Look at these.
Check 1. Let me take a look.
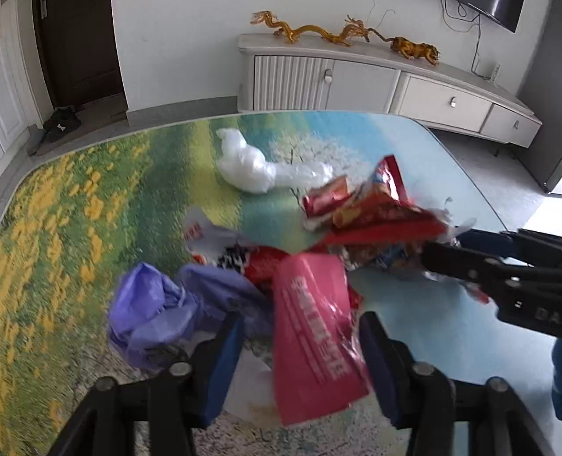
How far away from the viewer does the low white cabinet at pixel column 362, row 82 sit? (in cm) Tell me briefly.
92.0 centimeters or so.
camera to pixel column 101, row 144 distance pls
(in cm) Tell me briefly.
The depth is 27.2 centimeters.
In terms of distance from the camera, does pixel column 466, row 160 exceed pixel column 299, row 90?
yes
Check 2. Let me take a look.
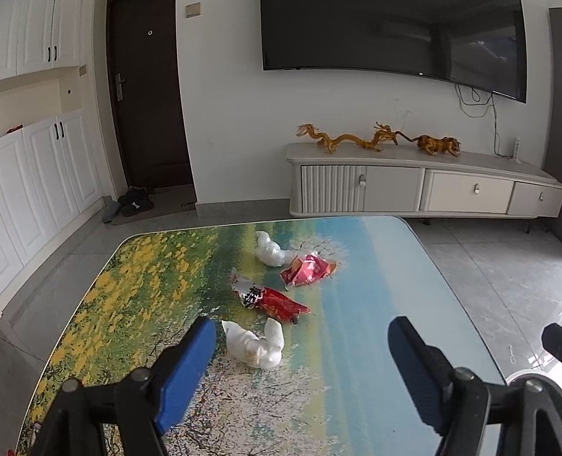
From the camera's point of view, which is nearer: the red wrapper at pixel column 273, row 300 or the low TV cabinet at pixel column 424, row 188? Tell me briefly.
The red wrapper is closest.
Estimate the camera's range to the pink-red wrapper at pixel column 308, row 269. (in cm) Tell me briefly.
About 34.6 centimeters from the camera.
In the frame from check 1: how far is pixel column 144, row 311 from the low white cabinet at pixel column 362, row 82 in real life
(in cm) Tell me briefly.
Roughly 109.0 centimeters in a straight line.
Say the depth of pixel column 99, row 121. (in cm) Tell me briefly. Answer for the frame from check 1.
I'd say 127.4 centimeters.
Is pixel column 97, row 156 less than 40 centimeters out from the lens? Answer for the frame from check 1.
yes
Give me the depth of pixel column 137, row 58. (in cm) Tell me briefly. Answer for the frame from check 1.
Looks like 93.8 centimeters.
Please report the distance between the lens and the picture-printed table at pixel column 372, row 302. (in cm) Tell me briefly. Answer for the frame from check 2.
Approximately 31.5 centimeters.
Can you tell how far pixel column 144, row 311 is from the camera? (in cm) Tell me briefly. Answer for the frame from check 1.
About 10.2 centimeters.
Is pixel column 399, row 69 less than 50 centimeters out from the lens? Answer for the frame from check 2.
no
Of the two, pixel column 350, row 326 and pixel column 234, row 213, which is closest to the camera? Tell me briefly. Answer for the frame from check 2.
Pixel column 350, row 326 is closest.
